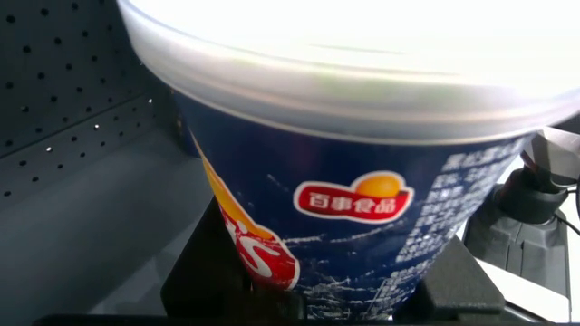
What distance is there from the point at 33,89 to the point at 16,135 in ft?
0.15

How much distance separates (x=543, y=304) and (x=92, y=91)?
0.62m

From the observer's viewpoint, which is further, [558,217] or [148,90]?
[558,217]

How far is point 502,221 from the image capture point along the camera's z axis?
49.6 cm

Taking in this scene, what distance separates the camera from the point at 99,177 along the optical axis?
1.064ft

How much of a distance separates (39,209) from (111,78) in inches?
5.98

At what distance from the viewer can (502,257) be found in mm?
447

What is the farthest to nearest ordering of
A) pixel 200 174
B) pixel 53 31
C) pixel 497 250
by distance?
1. pixel 497 250
2. pixel 200 174
3. pixel 53 31

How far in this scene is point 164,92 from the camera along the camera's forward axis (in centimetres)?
38.7

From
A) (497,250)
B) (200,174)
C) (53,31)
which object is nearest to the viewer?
(53,31)

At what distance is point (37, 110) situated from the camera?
0.28 m

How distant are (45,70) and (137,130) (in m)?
0.12

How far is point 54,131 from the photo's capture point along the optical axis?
0.30m

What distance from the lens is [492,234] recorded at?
47.7 centimetres

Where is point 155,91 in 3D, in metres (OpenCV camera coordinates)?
(-0.170, -0.097, 0.375)

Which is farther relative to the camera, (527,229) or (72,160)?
(527,229)

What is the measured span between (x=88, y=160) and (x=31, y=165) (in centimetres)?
5.2

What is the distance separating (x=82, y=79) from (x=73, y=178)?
10.6cm

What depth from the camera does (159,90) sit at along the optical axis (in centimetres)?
37.9

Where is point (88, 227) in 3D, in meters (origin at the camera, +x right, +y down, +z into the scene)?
(-0.193, 0.058, 0.281)

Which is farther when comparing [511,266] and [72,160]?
[511,266]

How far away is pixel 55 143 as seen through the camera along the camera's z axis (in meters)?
0.30

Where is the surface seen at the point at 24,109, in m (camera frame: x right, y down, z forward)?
(-0.247, -0.054, 0.273)
